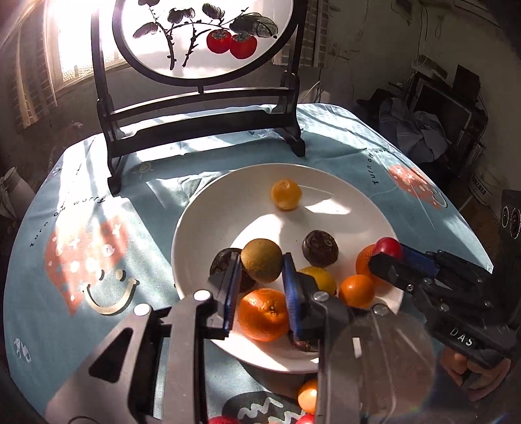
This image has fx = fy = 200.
First claim: the brown-green fruit located at column 261, row 260 is not nearer the camera than the small yellow-orange fruit located at column 286, row 194. Second claim: the small yellow-orange fruit located at column 286, row 194 is not nearer the camera than the brown-green fruit located at column 261, row 260. Which is accurate, the second claim or the first claim? Answer: The second claim
Would the small yellow-orange fruit located at column 286, row 194 need a longer hook than the large orange located at column 263, row 314 to pull it in to the camera? Answer: Yes
